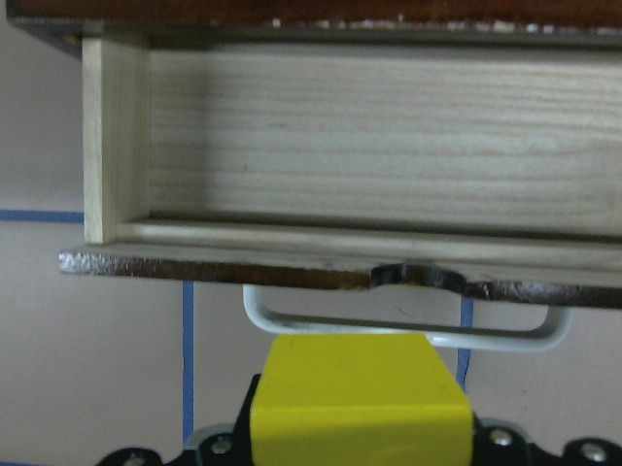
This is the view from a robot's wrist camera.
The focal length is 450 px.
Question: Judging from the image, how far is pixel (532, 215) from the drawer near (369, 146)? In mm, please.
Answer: 97

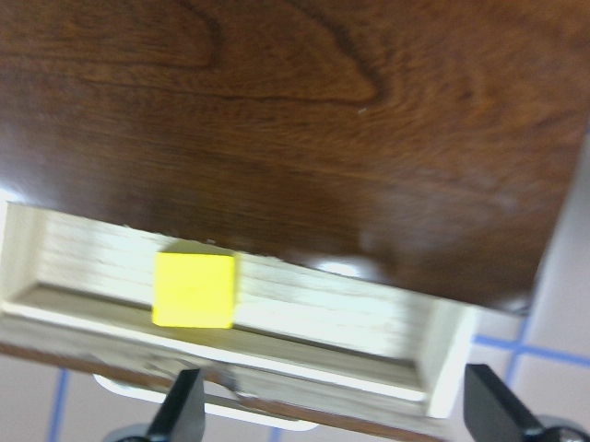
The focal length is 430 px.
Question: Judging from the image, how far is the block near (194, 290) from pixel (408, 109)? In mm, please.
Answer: 187

